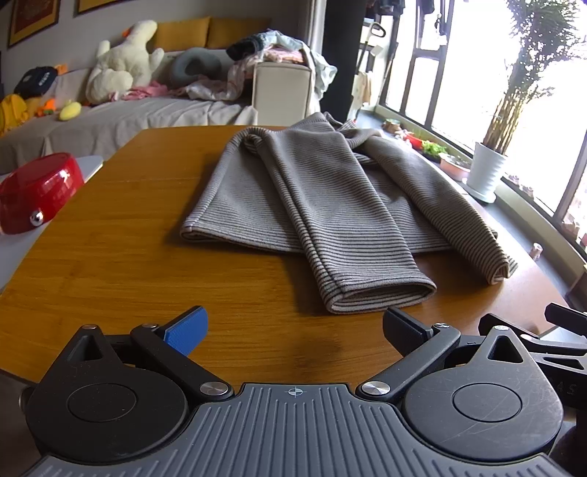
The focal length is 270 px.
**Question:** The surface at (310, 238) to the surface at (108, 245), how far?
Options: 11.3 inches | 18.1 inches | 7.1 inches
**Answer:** 7.1 inches

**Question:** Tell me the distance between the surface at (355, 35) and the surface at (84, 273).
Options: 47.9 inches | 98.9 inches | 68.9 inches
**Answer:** 68.9 inches

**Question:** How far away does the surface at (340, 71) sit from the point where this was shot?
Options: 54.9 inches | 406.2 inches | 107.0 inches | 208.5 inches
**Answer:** 54.9 inches

